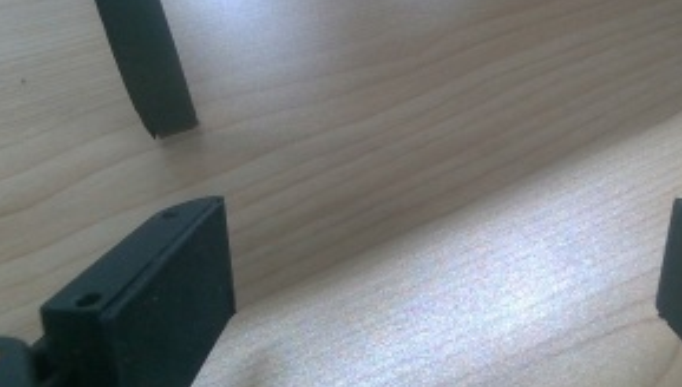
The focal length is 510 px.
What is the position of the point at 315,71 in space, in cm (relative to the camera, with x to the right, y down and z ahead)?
(-0.9, -4.3, 18.4)

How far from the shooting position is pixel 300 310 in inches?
4.99

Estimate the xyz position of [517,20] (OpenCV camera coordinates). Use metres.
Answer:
(0.073, -0.071, 0.202)

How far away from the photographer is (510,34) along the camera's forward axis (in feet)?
0.644

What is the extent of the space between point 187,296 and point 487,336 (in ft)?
0.235

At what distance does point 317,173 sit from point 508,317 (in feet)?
0.223

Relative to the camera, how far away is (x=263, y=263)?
135 millimetres

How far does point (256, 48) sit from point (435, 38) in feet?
0.222

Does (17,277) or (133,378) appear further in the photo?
(17,277)

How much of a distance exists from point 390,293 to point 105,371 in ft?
0.247

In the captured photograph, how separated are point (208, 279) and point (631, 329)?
0.099m

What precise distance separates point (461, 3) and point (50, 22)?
160 mm

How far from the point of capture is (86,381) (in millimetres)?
66

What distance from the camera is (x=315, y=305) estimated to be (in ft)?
0.418

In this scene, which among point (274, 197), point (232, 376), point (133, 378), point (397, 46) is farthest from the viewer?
point (397, 46)

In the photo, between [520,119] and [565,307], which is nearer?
[565,307]

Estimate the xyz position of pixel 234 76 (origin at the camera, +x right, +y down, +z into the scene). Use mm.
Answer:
(-36, -41, 183)

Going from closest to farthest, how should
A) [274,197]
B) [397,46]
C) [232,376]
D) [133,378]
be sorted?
[133,378], [232,376], [274,197], [397,46]

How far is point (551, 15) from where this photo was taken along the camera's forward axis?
0.204 m

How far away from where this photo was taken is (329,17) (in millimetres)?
205

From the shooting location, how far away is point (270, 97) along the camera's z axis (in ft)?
0.575

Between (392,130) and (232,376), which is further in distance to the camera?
(392,130)

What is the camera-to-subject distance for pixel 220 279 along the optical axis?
0.313ft
